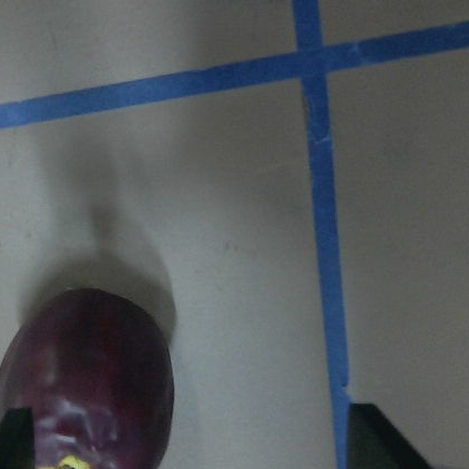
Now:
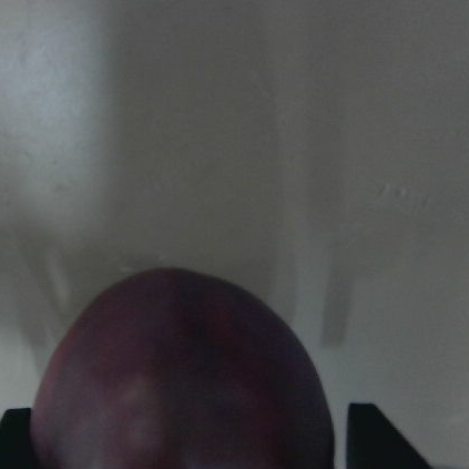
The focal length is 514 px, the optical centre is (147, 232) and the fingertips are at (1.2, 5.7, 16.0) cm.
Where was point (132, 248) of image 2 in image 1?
[72, 276]
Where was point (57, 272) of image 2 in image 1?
[26, 288]
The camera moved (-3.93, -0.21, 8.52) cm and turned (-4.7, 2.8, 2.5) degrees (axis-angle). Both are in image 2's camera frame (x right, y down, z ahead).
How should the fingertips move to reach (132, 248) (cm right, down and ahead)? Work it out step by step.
Same point in image 1: (72, 276)
Lens distortion: small
With the camera's turn undone = (72, 276) rotated by (4.7, -2.8, -2.5) degrees = (48, 238)
Shift in x = 48 - 132 = -84 px
Pixels from centre = 48 - 147 = -99 px
Depth = (focal length · move right - pixels from centre · move ahead) / shift = (514 · (-3.93) - (-99) · 8.52) / (-84) = (-2020.02 - (-843.48)) / (-84) = -1176.54 / (-84) = 14.0 cm
Right of the camera = (x - centre x) · depth / focal length = (132 - 147) · 14.0 / 514 = -0.4 cm
Down from the camera = (y - centre y) · depth / focal length = (248 - 232) · 14.0 / 514 = 0.4 cm
Offset = (right, down, depth) - fingertips = (-0.4, 0.4, 14.0) - (1.2, 5.7, 16.0) = (-1.6, -5.3, -2.0) cm
Would the fingertips close on that exact spot? no
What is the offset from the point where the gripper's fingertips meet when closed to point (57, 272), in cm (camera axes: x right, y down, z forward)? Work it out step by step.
Same point in image 1: (26, 288)
Lens distortion: small
With the camera's turn undone = (26, 288) rotated by (4.7, -2.8, -2.5) degrees = (2, 252)
Shift in x = 2 - 57 = -55 px
Pixels from centre = 2 - 147 = -145 px
Depth = (focal length · move right - pixels from centre · move ahead) / shift = (514 · (-3.93) - (-145) · 8.52) / (-55) = (-2020.02 - (-1235.4)) / (-55) = -784.62 / (-55) = 14.3 cm
Right of the camera = (x - centre x) · depth / focal length = (57 - 147) · 14.3 / 514 = -2.5 cm
Down from the camera = (y - centre y) · depth / focal length = (272 - 232) · 14.3 / 514 = 1.1 cm
Offset = (right, down, depth) - fingertips = (-2.5, 1.1, 14.3) - (1.2, 5.7, 16.0) = (-3.7, -4.6, -1.7) cm
Would the fingertips close on that exact spot? no
